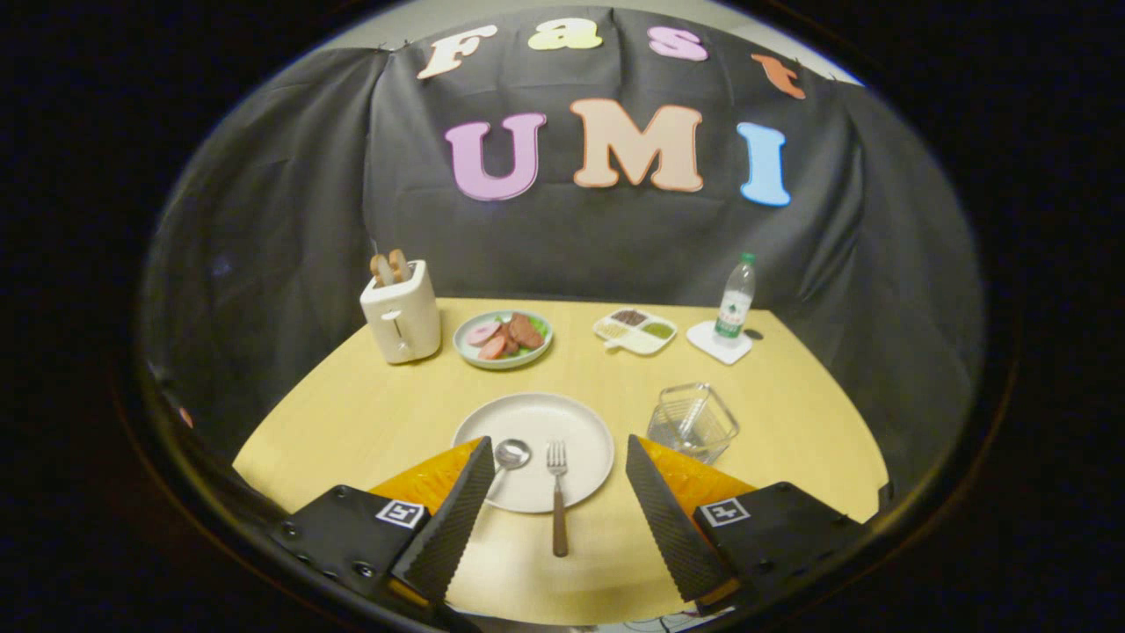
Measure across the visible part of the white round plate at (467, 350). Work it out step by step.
True size ~ 21.0 cm
Edge pixels: (453, 339), (551, 339)
Size in pixels = 551 - 453 = 98 px
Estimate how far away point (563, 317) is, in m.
0.73
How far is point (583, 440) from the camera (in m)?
0.35
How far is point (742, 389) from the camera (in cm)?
44.1
